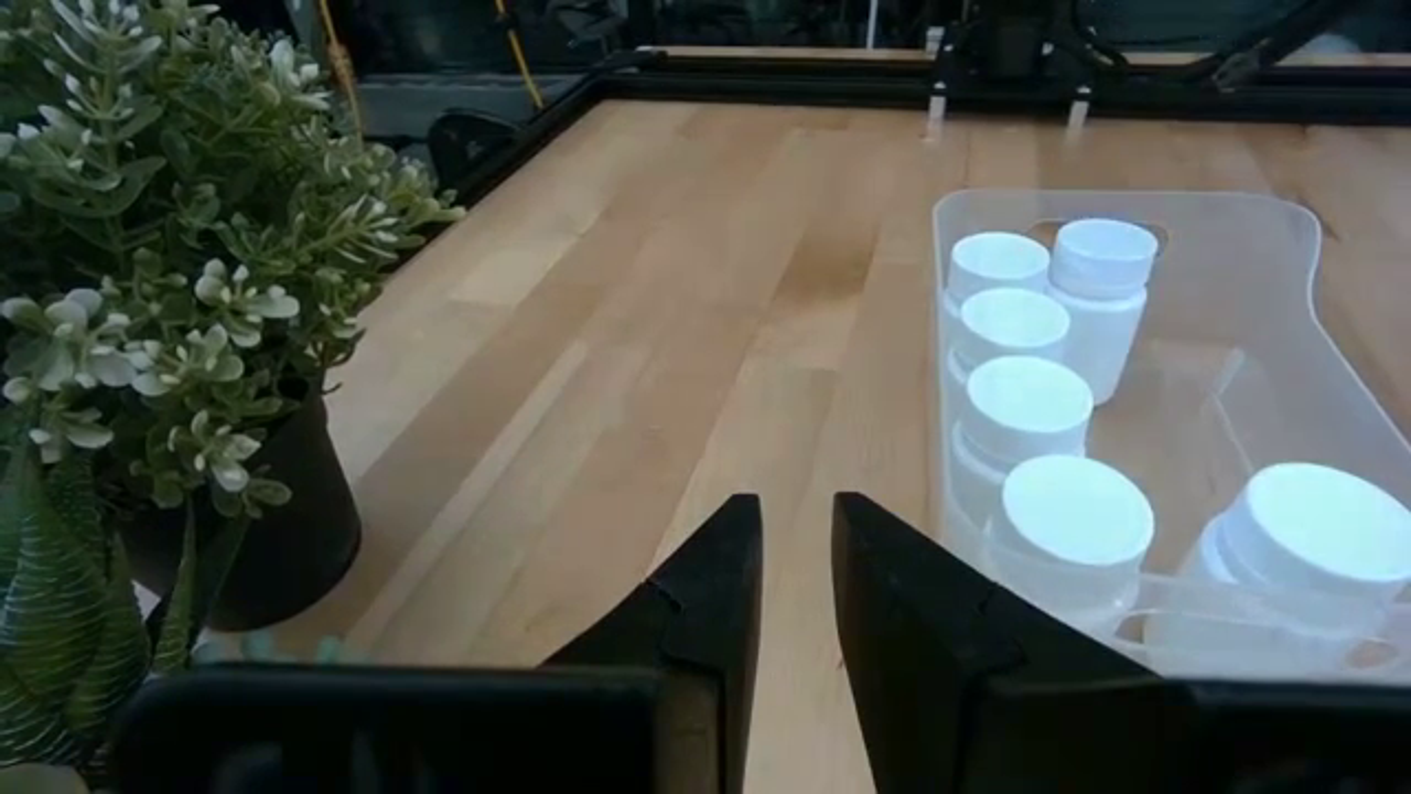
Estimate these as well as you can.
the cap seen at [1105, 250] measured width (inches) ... 1.4
